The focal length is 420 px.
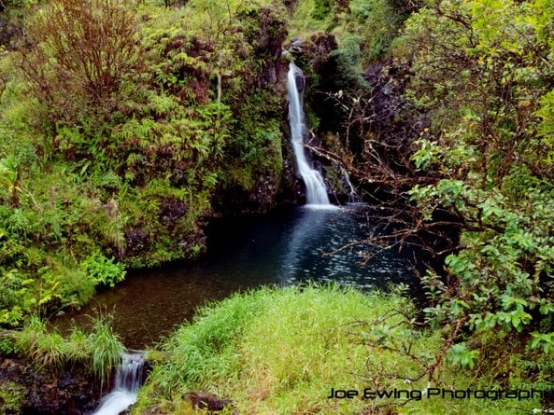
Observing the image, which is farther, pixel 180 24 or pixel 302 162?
pixel 302 162

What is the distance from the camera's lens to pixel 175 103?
10.4 meters

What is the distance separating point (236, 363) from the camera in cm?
550

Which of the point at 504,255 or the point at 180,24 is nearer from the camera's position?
the point at 504,255

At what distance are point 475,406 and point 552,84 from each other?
125 inches

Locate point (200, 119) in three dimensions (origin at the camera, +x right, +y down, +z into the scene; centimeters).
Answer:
(-205, -234, 1106)

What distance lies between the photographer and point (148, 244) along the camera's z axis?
973 centimetres

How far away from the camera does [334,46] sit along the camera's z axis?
64.8 feet

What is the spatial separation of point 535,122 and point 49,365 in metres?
6.59

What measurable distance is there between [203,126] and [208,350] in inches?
264

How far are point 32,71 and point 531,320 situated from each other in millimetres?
10577

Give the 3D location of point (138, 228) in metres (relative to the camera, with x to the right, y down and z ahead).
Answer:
(-3.22, 0.48, 9.60)

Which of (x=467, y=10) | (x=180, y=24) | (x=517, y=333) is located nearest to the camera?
(x=517, y=333)

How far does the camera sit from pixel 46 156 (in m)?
9.24

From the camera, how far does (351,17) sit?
2445 cm

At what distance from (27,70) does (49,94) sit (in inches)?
29.3

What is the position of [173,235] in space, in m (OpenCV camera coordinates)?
(-2.58, 0.69, 10.27)

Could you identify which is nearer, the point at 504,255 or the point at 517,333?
the point at 504,255

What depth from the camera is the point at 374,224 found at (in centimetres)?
1400

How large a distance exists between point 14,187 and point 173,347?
4.49m

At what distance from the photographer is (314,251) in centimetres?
1135

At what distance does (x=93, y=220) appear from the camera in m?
8.77

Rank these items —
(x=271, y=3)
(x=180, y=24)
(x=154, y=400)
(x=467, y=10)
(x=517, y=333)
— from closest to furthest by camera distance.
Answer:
(x=517, y=333) < (x=154, y=400) < (x=467, y=10) < (x=180, y=24) < (x=271, y=3)
